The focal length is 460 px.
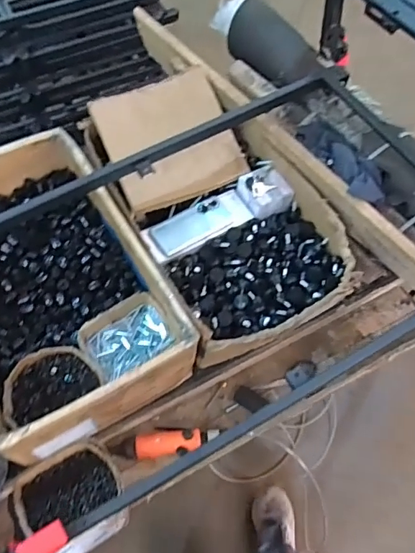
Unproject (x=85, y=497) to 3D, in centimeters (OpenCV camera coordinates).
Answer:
(-19.9, 35.9, 71.0)

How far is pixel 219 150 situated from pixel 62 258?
0.387 m

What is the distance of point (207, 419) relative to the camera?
860 mm

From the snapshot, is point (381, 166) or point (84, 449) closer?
point (84, 449)

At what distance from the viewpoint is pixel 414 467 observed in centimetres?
167.1

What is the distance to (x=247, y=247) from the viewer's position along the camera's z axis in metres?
0.914

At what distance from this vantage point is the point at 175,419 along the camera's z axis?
84.7 centimetres

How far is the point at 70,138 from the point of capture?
0.879 m

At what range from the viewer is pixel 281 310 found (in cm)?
84.3

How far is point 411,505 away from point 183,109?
1.429 meters

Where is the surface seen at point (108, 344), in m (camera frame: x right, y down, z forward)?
(-0.184, 0.127, 0.825)

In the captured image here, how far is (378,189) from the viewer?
0.861 m

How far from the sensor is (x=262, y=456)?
1.420 m

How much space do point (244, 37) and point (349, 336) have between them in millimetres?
713

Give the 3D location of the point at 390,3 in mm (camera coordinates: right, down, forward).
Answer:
(294, -445, 834)

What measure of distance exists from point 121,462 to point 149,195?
50.4 centimetres

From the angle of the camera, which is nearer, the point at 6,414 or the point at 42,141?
the point at 6,414

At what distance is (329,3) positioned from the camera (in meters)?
0.978

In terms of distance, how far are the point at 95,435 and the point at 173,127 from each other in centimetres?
66.8

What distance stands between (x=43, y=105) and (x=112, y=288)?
1125 mm
